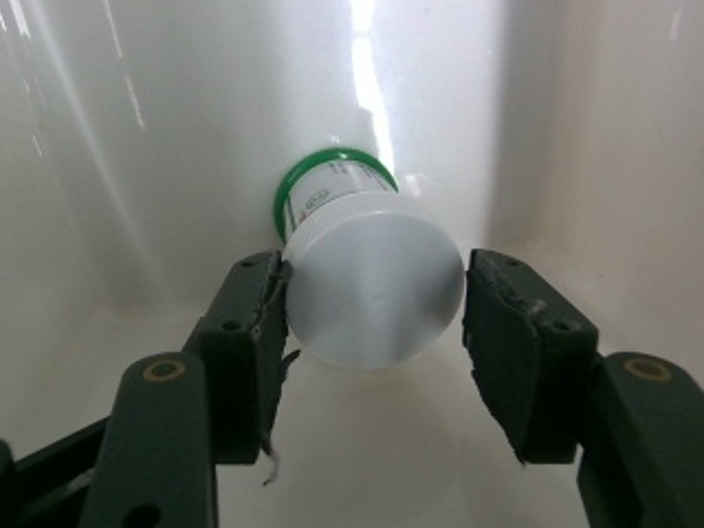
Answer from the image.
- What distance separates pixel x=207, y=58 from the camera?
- 13.1 centimetres.
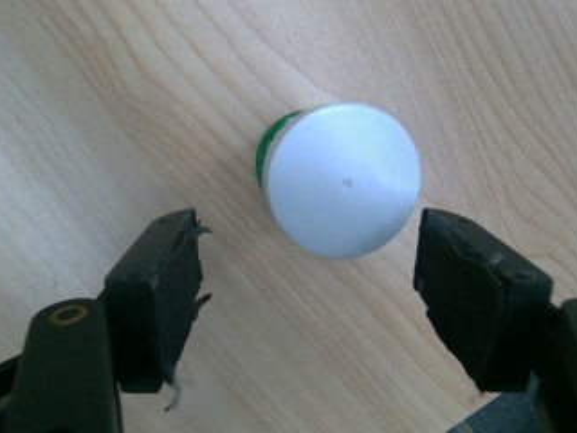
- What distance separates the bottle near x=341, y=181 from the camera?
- 9.9 centimetres.
